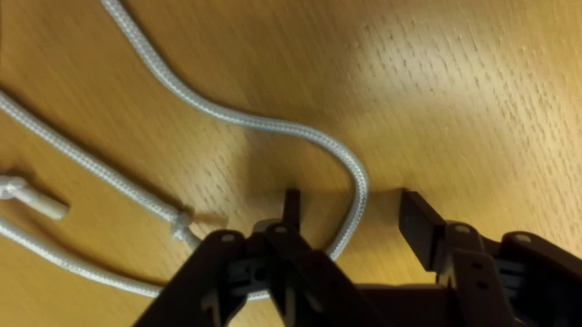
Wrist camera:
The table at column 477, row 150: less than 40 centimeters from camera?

Yes

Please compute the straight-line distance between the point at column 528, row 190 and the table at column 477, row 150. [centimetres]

It's about 3.9 centimeters.

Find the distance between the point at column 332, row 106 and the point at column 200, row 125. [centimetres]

Best guess: 6.3 centimeters.

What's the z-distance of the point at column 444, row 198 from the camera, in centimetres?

That's 17.5 centimeters.

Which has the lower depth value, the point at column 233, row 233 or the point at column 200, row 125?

I'd say the point at column 233, row 233.

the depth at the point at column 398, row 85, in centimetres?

Estimated at 15.6 centimeters.

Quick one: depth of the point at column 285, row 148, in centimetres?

16.3 centimeters from the camera.

